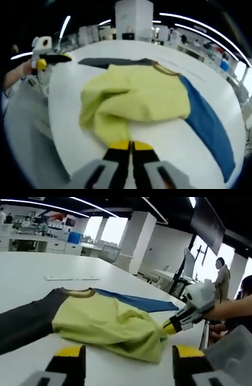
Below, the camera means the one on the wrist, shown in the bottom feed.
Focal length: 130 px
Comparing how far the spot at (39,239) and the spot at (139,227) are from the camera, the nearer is the spot at (39,239).
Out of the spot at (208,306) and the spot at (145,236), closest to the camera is the spot at (208,306).
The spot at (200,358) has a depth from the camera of 8 cm.
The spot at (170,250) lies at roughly 491 cm from the camera.
